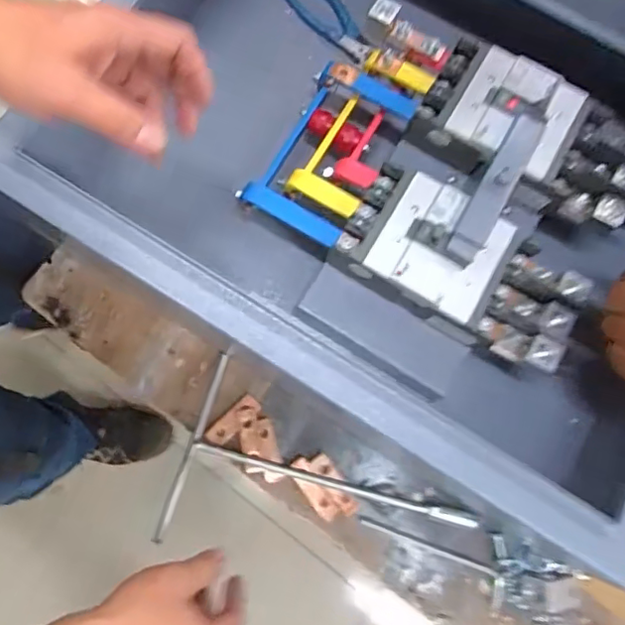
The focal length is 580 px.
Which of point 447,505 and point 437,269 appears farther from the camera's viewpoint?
point 447,505

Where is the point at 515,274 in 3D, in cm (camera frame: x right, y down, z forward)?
(18.0, -3.5, 53.2)

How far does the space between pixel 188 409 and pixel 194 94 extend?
32.4 cm

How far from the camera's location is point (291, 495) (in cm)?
57.3

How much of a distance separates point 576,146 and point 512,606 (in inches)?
17.26

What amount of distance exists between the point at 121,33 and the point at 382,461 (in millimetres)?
449

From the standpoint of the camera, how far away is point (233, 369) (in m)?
0.594

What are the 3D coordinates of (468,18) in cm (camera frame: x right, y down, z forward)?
(17.8, -33.7, 65.6)

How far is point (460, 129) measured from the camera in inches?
21.37

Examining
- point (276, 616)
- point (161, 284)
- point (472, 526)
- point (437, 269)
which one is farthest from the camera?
point (276, 616)

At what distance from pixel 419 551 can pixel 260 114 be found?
49.7cm

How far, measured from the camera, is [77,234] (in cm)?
45.0

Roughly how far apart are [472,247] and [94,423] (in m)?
0.814

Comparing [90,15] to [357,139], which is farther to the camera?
[357,139]

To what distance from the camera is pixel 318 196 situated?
54.5 centimetres

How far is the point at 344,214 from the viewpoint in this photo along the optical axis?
1.785ft

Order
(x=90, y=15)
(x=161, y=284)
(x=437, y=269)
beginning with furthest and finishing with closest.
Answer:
(x=437, y=269) → (x=161, y=284) → (x=90, y=15)

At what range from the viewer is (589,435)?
2.034ft

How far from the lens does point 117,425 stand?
1119 mm

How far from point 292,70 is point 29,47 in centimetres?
43.5

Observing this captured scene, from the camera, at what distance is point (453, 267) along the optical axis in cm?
51.1

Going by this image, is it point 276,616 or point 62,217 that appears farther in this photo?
point 276,616

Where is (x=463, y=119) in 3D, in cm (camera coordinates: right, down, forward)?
(14.1, -18.2, 54.6)
